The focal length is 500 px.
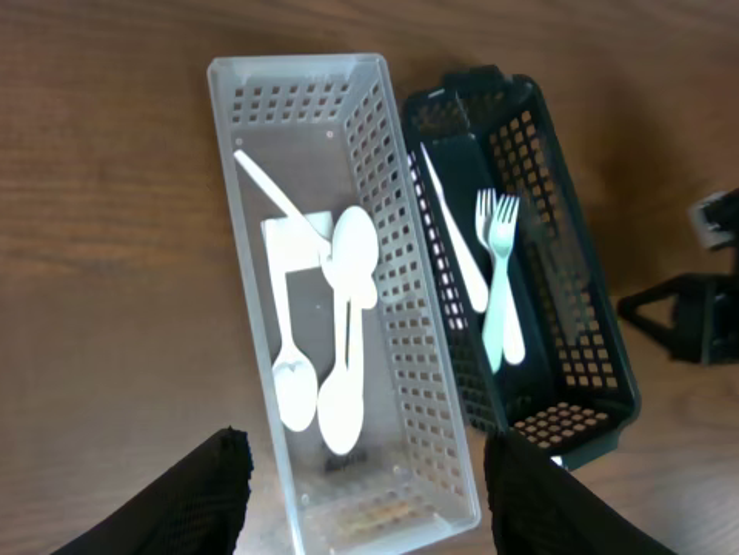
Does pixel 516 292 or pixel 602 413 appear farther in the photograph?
pixel 516 292

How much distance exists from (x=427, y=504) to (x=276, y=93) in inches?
12.80

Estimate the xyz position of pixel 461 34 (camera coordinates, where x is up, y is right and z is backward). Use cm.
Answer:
(24.3, 9.1, -49.9)

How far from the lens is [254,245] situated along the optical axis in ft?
1.322

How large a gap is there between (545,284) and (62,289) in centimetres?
39.1

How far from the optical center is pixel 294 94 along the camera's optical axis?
380 mm

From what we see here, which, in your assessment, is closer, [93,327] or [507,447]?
[507,447]

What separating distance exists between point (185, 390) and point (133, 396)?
0.120 ft

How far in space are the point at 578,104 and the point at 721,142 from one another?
21.3 centimetres

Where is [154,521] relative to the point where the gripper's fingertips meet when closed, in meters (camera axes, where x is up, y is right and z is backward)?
(0.004, -0.023, 0.036)

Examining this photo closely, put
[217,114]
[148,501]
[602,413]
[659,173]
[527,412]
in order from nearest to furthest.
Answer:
[148,501]
[217,114]
[602,413]
[527,412]
[659,173]

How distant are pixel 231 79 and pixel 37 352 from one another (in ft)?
0.768

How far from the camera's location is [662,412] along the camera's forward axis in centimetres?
52.0

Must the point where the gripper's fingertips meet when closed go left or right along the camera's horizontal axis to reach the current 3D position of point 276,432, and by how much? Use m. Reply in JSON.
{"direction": "left", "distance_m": 0.060}

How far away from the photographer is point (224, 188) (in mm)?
403

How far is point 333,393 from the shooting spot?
1.304ft

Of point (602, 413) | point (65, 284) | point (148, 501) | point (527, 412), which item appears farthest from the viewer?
point (527, 412)

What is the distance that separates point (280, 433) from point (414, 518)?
0.368 ft

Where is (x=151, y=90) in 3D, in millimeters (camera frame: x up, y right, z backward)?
(149, -174, -394)

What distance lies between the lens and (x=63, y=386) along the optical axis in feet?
1.144

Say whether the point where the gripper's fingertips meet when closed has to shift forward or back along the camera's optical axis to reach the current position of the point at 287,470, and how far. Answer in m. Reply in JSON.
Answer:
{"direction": "forward", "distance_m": 0.230}

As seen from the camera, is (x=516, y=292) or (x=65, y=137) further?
(x=516, y=292)

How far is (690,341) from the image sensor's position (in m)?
0.362

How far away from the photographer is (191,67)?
16.01 inches

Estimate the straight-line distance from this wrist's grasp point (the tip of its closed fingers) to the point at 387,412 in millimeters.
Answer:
337

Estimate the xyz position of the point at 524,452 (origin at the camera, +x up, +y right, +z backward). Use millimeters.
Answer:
(-28, 25, -80)

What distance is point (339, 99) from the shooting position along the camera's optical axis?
15.67 inches
